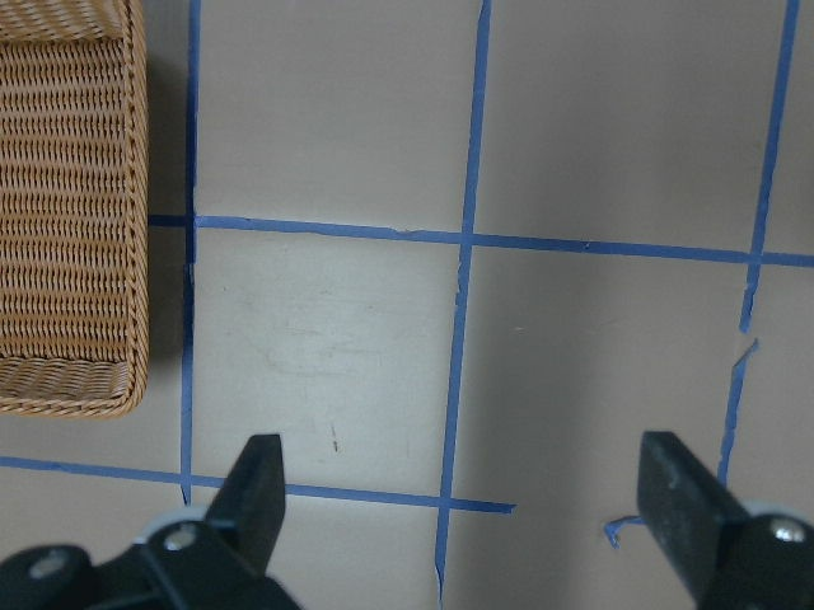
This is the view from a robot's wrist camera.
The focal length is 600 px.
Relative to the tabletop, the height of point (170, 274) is 0 centimetres.
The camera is 50 centimetres above the tabletop.
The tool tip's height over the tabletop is 35 centimetres.
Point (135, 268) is 7 centimetres above the tabletop.
